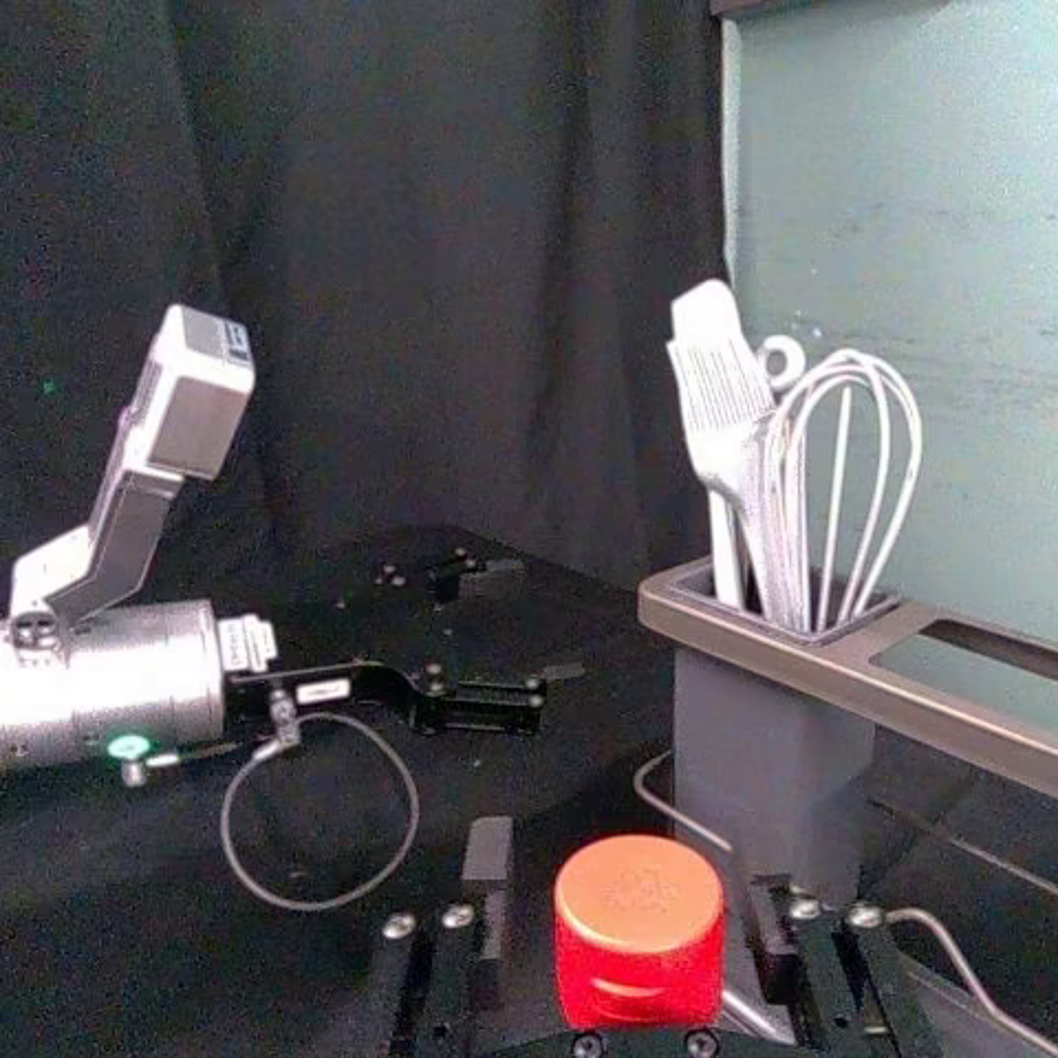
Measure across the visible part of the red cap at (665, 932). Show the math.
Actual size ≈ 2.9 cm
Endpoints: (554, 932), (726, 932)
Size in the image = 726 − 554 = 172 px
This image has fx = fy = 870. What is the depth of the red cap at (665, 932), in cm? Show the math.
Depth = focal length × actual size / size in the image = 870 × 2.9 / 172 = 14.7 cm
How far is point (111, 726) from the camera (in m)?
0.32
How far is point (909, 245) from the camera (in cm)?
75.6
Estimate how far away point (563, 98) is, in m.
0.79
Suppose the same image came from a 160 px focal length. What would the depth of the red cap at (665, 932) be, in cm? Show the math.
Depth = focal length × actual size / size in the image = 160 × 2.9 / 172 = 2.7 cm
